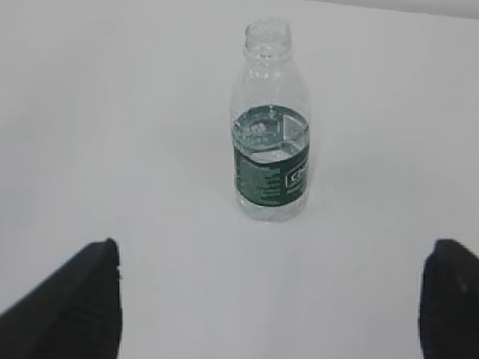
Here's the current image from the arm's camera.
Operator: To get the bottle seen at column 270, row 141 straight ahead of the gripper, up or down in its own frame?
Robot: It's down.
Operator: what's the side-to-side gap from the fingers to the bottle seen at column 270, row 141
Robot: It's 0.007 m right.
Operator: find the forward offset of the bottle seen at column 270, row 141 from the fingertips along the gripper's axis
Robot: It's 0.273 m.
